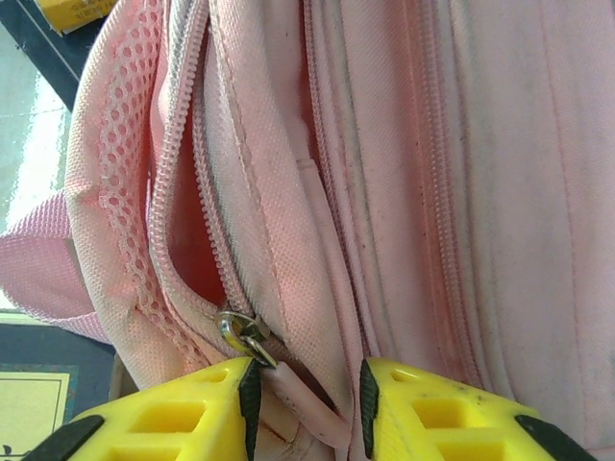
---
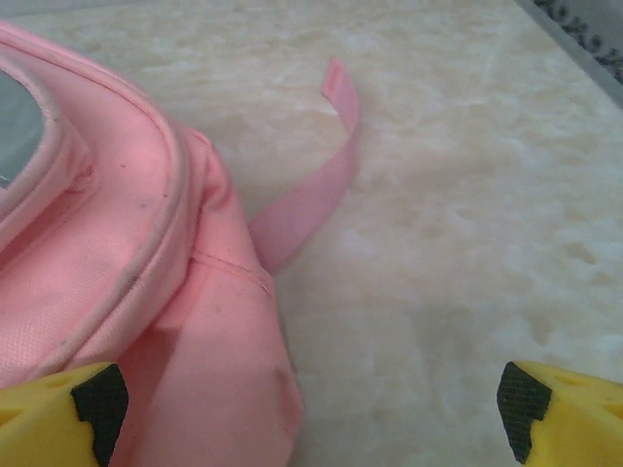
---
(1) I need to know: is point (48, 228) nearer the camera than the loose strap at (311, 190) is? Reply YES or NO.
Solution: YES.
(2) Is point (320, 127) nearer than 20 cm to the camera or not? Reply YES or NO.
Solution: NO.
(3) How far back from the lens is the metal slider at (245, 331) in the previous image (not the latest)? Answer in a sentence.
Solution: Looking through the camera, the metal slider at (245, 331) in the previous image (not the latest) is about 8.4 cm away.
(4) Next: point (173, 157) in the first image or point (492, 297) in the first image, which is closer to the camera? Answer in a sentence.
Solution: In the depth comparison of point (173, 157) in the first image and point (492, 297) in the first image, the closer one is point (173, 157) in the first image.
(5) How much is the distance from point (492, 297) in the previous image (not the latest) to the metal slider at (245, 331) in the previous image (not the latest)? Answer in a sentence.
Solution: Measured point to point, point (492, 297) in the previous image (not the latest) and the metal slider at (245, 331) in the previous image (not the latest) are 6.6 cm apart.
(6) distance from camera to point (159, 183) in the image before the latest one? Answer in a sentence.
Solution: The distance between the lens and point (159, 183) in the image before the latest one is 8.1 cm.
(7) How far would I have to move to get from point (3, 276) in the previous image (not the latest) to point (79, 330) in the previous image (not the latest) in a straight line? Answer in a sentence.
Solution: Point (79, 330) in the previous image (not the latest) lies at a distance from point (3, 276) in the previous image (not the latest) of about 3.7 cm.
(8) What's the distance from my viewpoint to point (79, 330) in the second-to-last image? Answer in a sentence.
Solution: The picture puts point (79, 330) in the second-to-last image at a depth of 12.7 cm.
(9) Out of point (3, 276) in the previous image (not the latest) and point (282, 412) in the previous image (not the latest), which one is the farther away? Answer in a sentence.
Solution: Between point (3, 276) in the previous image (not the latest) and point (282, 412) in the previous image (not the latest), the greater distance from the camera belongs to point (3, 276) in the previous image (not the latest).
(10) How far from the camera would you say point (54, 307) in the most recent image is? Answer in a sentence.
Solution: From where the picture was taken, point (54, 307) in the most recent image is about 10.2 cm away.
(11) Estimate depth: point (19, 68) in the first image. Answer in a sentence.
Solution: The distance from the camera to point (19, 68) in the first image is 14.9 cm.
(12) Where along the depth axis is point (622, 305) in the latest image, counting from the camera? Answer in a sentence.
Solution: In camera coordinates, point (622, 305) in the latest image has a depth of 16.7 cm.
